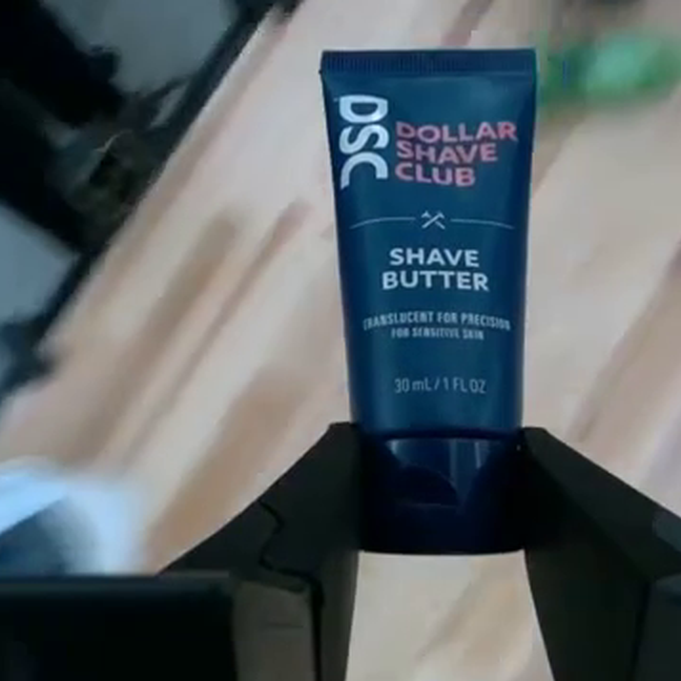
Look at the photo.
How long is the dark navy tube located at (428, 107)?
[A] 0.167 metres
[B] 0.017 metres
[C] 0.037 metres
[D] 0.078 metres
[D] 0.078 metres
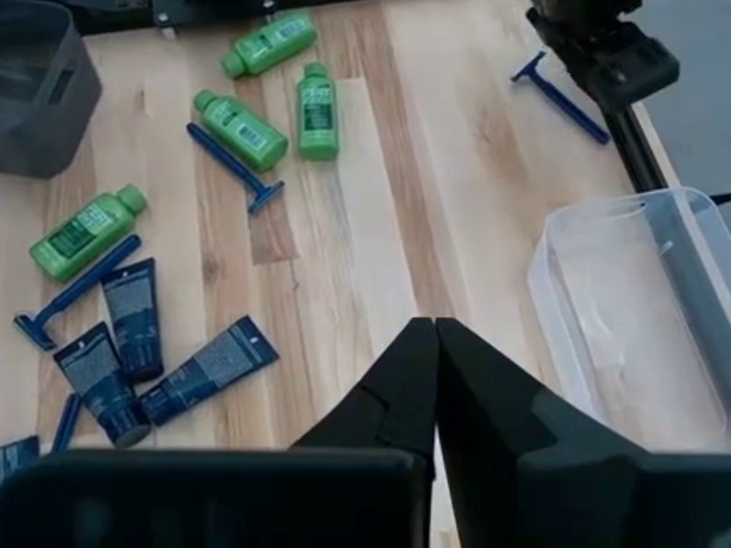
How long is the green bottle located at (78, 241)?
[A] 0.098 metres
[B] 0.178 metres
[A] 0.098 metres
